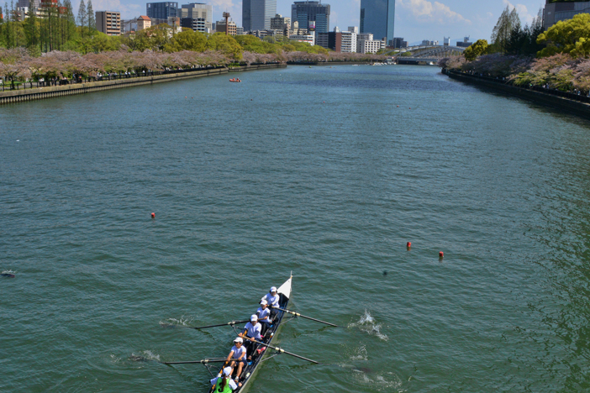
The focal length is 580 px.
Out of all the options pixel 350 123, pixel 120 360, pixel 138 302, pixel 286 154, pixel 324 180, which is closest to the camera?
pixel 120 360

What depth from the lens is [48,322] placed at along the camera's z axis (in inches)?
831

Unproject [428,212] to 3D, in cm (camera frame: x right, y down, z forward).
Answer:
(772, 95, 3343)

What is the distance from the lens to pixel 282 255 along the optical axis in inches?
1056

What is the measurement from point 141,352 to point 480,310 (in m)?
12.5

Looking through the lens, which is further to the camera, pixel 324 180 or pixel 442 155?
pixel 442 155

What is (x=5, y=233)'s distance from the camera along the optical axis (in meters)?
29.0

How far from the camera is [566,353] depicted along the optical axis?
63.6ft

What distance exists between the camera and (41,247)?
90.4 feet

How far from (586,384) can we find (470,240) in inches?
464

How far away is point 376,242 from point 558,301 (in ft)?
29.2

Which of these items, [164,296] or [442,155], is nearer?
[164,296]

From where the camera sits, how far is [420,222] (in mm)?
31619

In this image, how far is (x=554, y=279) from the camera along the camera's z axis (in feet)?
81.2

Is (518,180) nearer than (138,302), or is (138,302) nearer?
(138,302)

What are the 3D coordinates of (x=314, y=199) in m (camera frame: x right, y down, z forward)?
(1.23, 0.18, 35.92)

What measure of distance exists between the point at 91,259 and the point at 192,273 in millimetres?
4905

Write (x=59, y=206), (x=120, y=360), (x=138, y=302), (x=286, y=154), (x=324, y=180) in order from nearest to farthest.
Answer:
1. (x=120, y=360)
2. (x=138, y=302)
3. (x=59, y=206)
4. (x=324, y=180)
5. (x=286, y=154)

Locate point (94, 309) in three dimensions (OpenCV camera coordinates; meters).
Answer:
(-7.53, 4.25, 21.92)

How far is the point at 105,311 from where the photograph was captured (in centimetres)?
2177

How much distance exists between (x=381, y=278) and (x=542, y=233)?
35.8 ft

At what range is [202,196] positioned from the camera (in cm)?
3582

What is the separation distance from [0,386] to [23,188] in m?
21.9
